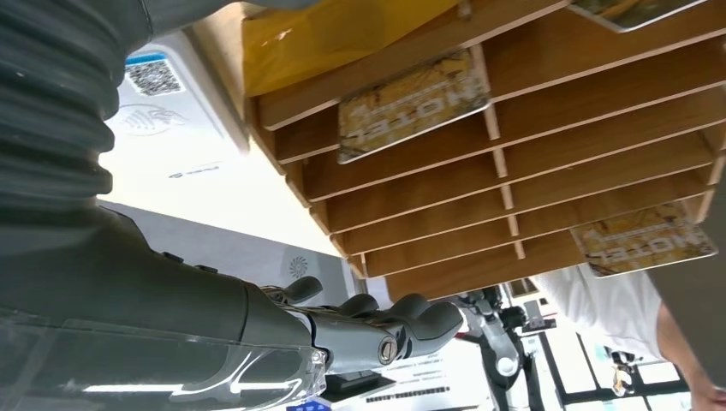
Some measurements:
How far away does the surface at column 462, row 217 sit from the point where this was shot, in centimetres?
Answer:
about 21.7 centimetres
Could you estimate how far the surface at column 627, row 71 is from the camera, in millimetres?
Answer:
about 165 millimetres
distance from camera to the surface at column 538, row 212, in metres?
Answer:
about 0.226 metres
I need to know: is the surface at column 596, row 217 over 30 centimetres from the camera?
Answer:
nope
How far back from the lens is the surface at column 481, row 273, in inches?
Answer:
about 10.1 inches
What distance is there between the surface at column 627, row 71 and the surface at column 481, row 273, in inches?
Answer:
about 5.7 inches
